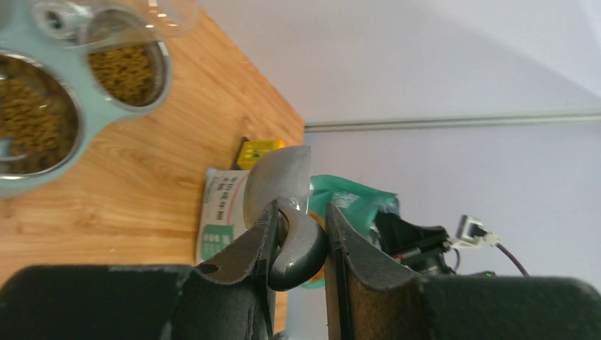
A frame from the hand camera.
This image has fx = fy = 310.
From this vantage point, how far off is the spot at pixel [100, 186]?
=> Looks like 41.4 centimeters.
Tell me the distance from the viewpoint to the spot at pixel [45, 69].
=> Its depth is about 30.7 centimeters.
Looking at this photo, what's the depth of the spot at pixel [129, 139]?
=> Estimated at 45.4 centimeters.
